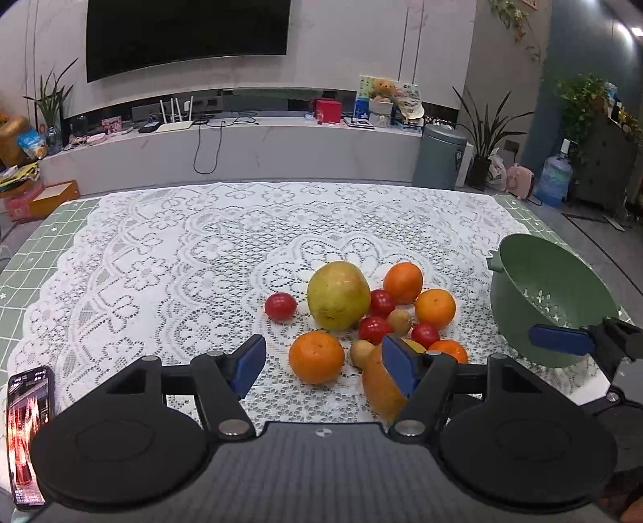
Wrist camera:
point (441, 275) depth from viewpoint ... 0.387 meters
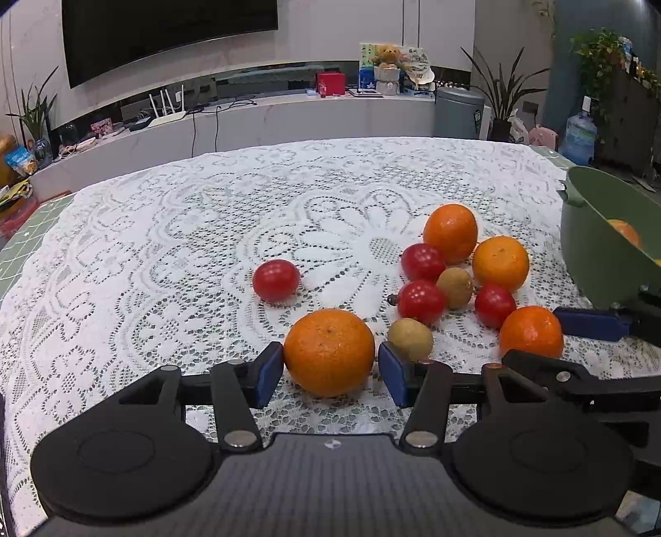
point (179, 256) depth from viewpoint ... 0.254 meters
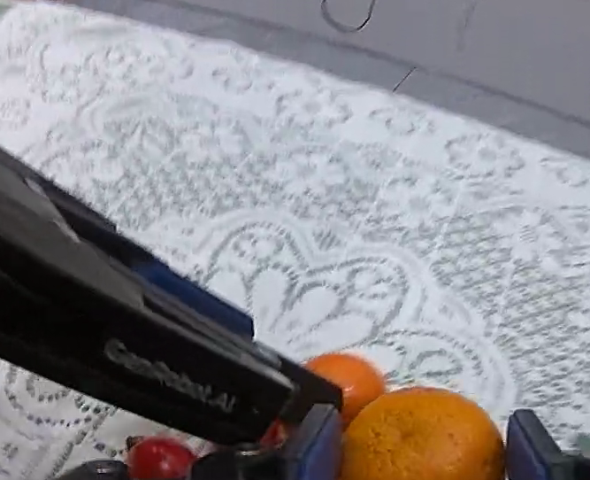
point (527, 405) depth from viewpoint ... 0.303 meters
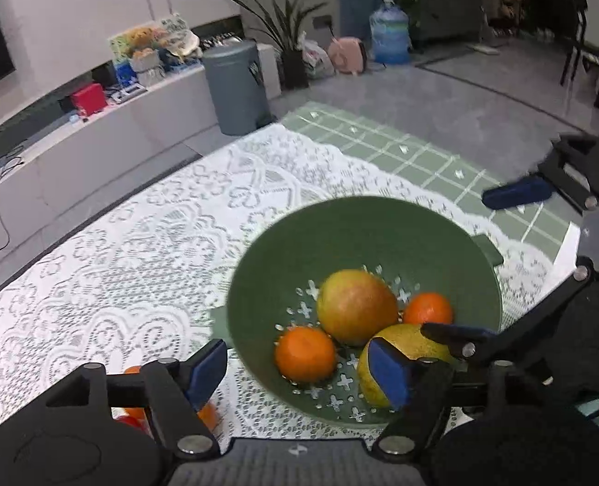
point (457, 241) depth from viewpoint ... 0.258 meters
